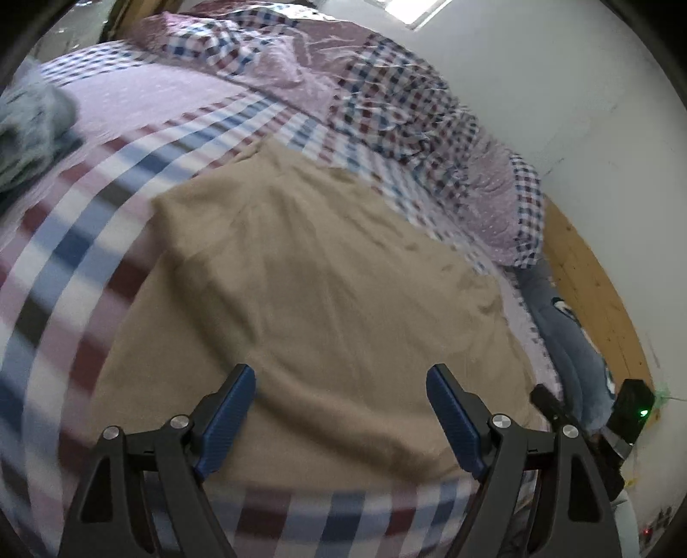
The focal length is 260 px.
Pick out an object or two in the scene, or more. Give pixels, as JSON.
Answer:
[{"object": "headboard", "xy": [588, 291]}]

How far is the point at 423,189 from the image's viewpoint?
2.091 ft

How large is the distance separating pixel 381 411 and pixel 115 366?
0.155m

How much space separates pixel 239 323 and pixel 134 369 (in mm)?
61

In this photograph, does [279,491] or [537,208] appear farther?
[537,208]

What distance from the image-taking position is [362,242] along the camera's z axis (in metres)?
0.235

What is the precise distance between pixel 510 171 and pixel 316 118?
0.770 m

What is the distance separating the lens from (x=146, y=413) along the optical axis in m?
0.090

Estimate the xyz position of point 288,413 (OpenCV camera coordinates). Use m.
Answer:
(-0.025, 0.060, 0.127)

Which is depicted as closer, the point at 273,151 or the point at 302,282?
the point at 302,282

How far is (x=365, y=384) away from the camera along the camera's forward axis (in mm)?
160

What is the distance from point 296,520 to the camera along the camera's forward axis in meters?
0.105

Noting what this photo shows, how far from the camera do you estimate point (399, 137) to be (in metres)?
0.631

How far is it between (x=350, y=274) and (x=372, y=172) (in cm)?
32.8

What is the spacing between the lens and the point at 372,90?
1.857 feet

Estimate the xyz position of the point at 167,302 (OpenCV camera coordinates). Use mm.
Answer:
(-87, 2, 116)

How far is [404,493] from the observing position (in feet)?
0.474
